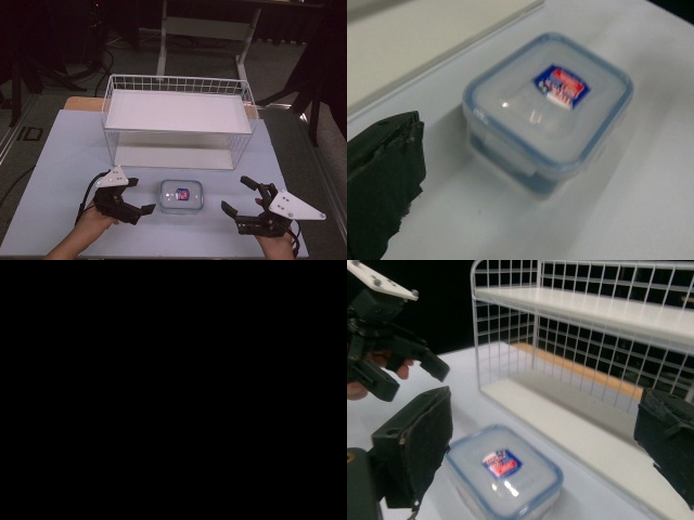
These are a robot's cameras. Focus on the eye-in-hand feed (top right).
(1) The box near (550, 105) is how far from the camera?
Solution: Roughly 20 cm from the viewpoint.
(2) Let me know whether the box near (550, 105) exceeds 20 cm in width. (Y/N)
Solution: N
